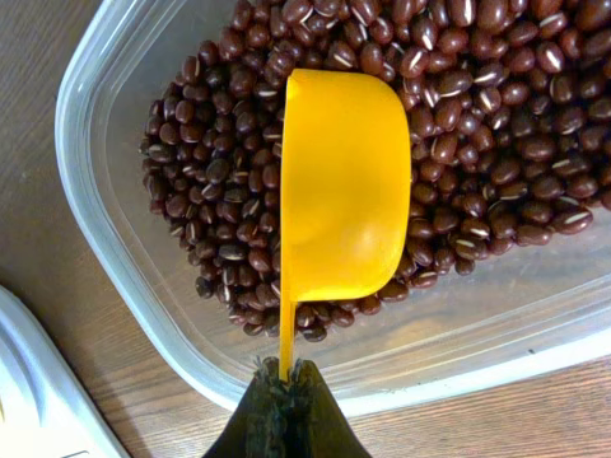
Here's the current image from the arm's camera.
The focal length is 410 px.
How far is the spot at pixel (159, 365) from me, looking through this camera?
Approximately 25.2 centimeters.
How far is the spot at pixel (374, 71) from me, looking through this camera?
Approximately 10.8 centimeters.
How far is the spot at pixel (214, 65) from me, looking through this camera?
Approximately 11.9 centimeters.
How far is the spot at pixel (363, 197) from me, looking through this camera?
Approximately 9.8 centimeters.
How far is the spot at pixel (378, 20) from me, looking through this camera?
Approximately 10.4 centimeters.
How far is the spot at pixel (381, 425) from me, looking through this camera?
Approximately 19.5 centimeters.
